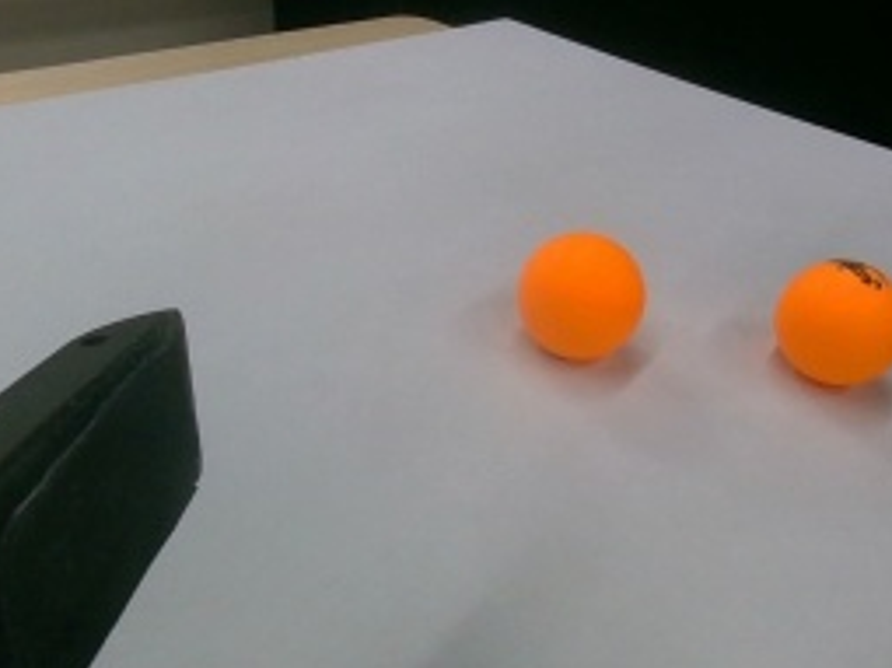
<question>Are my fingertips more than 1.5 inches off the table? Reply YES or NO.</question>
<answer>YES</answer>
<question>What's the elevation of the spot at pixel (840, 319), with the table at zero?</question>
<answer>1.2 inches</answer>
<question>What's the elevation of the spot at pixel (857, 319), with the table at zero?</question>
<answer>1.3 inches</answer>
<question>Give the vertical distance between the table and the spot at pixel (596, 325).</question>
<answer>0.8 inches</answer>
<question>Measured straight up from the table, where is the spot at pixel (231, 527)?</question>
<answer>0.0 inches</answer>
